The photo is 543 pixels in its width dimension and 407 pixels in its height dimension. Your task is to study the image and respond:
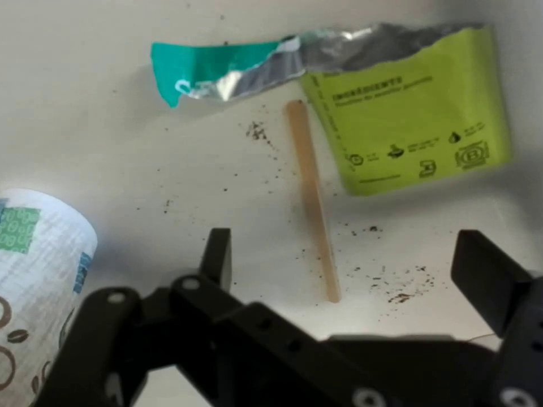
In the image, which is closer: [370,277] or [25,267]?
[25,267]

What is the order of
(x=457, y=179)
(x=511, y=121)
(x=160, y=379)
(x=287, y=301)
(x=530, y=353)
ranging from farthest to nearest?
(x=160, y=379)
(x=287, y=301)
(x=457, y=179)
(x=511, y=121)
(x=530, y=353)

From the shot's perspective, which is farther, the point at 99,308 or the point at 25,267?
the point at 25,267

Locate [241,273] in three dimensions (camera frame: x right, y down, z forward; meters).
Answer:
(-0.018, 0.042, 0.244)

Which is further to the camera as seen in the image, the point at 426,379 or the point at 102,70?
the point at 102,70

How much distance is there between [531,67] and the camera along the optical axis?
0.455ft

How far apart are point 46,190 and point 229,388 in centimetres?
15.9

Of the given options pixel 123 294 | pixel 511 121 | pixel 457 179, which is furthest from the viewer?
pixel 457 179

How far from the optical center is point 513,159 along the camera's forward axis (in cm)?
16.6

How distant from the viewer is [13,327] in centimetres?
16.8

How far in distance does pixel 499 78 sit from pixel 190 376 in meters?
0.137

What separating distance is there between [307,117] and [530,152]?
0.287ft

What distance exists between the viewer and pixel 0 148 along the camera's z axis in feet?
0.624

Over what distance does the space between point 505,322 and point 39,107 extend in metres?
0.190

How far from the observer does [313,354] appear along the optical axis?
8.1 centimetres

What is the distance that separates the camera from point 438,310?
0.251 meters

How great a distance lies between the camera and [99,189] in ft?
0.666

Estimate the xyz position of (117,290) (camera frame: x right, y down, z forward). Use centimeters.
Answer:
(-4.1, 2.3, 11.0)

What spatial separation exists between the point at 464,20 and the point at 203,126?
0.326 feet

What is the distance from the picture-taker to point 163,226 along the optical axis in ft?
0.721

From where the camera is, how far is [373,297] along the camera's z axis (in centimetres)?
24.8

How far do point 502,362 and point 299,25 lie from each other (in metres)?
0.110

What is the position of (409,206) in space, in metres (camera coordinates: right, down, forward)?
(0.063, 0.001, 0.192)
